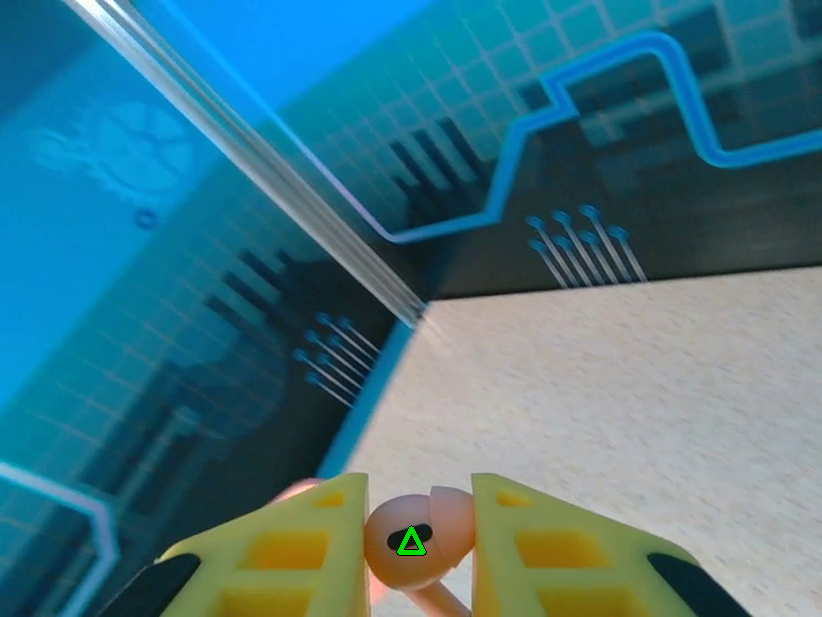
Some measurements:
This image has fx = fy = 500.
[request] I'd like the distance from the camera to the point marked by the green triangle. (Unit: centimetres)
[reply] 8
